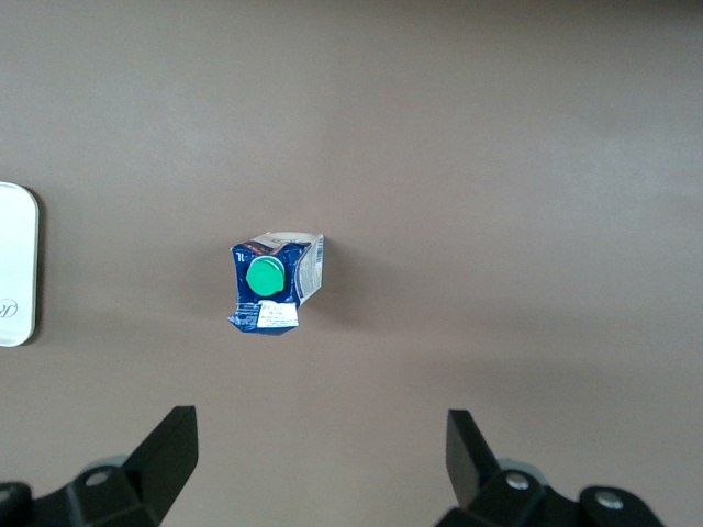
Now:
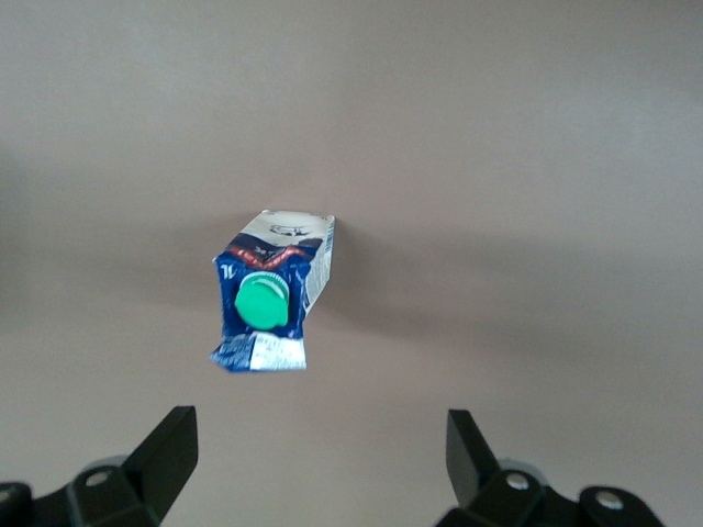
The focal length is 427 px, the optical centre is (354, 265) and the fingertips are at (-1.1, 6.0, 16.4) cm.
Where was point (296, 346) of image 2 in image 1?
[290, 308]
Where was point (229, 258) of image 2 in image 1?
[241, 248]
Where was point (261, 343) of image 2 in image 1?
[265, 309]
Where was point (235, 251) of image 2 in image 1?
[246, 245]
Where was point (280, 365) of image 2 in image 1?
[279, 323]
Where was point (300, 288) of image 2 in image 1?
[293, 267]
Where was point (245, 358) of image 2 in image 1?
[253, 320]
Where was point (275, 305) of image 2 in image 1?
[274, 277]
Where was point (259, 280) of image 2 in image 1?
[263, 260]
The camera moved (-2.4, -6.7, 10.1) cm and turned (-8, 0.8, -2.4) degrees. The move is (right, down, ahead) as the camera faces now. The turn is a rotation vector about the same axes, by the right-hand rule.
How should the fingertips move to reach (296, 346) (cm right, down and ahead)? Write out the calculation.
In image 1: (290, 308)
Lens distortion: small
Without the rotation = (290, 308) rotated by (8, -0.8, 2.4) degrees = (284, 245)
Shift in y = 245 - 346 = -101 px
Pixels from centre = 245 - 265 = -20 px
Depth = (focal length * move down - pixels from centre * move ahead) / shift = (427 * (-6.7) - (-20) * 10.1) / (-101) = (-2860.9 - (-202)) / (-101) = -2658.9 / (-101) = 26.3 cm
Right of the camera = (x - centre x) * depth / focal length = (296 - 354) * 26.3 / 427 = -3.6 cm
Down from the camera = (y - centre y) * depth / focal length = (346 - 265) * 26.3 / 427 = 5.0 cm
Offset = (right, down, depth) - fingertips = (-3.6, 5.0, 26.3) - (-1.1, 6.0, 16.4) = (-2.5, -1.0, 9.9) cm
If I closed now, would that point be between the fingertips? no
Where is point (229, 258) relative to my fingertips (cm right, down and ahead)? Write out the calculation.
In image 1: (241, 248)
Lens distortion: small
Without the rotation = (241, 248) rotated by (8, -0.8, 2.4) degrees = (235, 182)
Shift in y = 182 - 258 = -76 px
Pixels from centre = 182 - 265 = -83 px
Depth = (focal length * move down - pixels from centre * move ahead) / shift = (427 * (-6.7) - (-83) * 10.1) / (-76) = (-2860.9 - (-838.3)) / (-76) = -2022.6 / (-76) = 26.6 cm
Right of the camera = (x - centre x) * depth / focal length = (229 - 354) * 26.6 / 427 = -7.8 cm
Down from the camera = (y - centre y) * depth / focal length = (258 - 265) * 26.6 / 427 = -0.4 cm
Offset = (right, down, depth) - fingertips = (-7.8, -0.4, 26.6) - (-1.1, 6.0, 16.4) = (-6.7, -6.4, 10.2) cm
If I closed now, would that point be between the fingertips? no
